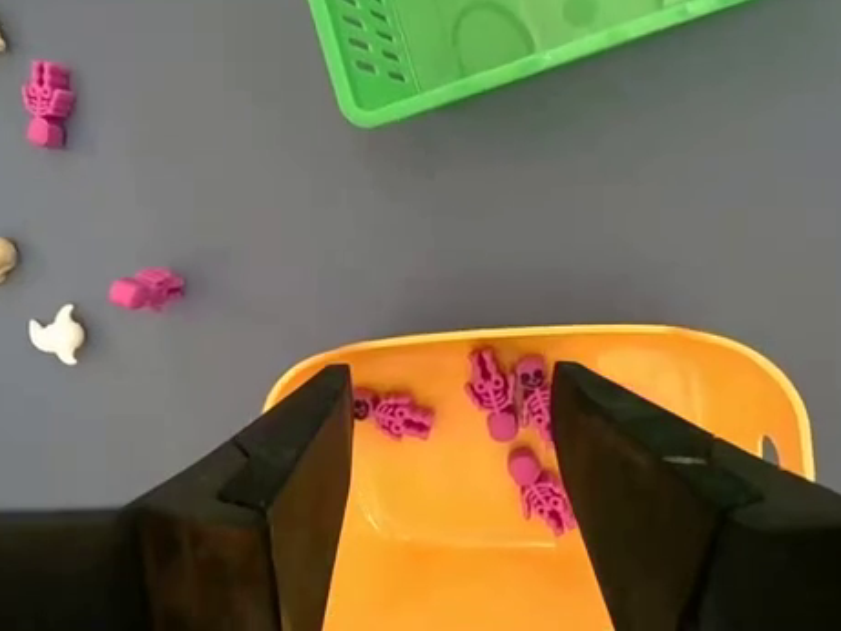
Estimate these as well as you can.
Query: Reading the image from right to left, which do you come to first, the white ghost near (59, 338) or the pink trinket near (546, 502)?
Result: the pink trinket
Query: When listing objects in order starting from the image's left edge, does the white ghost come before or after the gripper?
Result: before
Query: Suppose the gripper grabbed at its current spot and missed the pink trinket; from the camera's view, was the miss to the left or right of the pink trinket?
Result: left
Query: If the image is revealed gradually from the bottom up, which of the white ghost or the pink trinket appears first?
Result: the pink trinket
